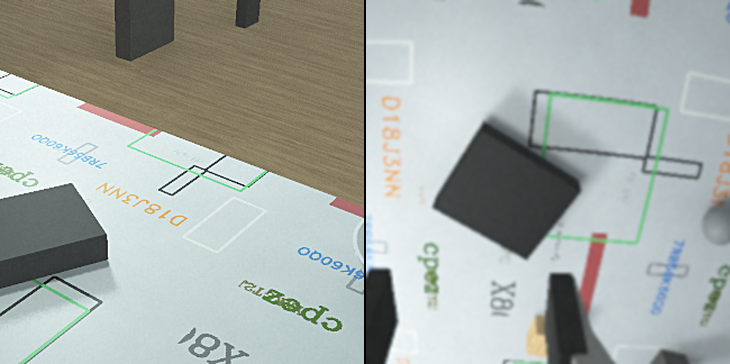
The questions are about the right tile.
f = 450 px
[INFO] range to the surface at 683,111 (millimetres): 398
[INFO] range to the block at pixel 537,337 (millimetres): 454
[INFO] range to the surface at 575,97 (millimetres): 387
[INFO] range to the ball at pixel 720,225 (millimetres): 408
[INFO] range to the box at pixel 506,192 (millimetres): 390
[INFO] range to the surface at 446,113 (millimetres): 385
